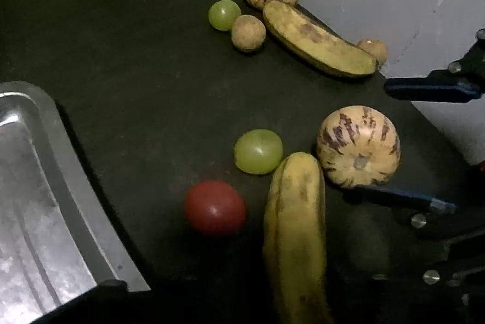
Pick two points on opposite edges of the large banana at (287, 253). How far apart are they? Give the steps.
Actual size ≈ 2.9 cm
Endpoints: (263, 257), (325, 249)
Size in pixels = sqrt((325 - 263)^2 + (257 - 249)^2) = 63 px
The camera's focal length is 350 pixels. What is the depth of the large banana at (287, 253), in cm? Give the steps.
Depth = focal length * actual size / size in pixels = 350 * 2.9 / 63 = 16.1 cm
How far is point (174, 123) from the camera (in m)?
0.201
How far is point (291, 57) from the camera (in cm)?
26.6
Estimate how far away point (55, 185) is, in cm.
15.0
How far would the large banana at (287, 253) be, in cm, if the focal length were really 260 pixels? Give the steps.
Depth = focal length * actual size / size in pixels = 260 * 2.9 / 63 = 12.0 cm
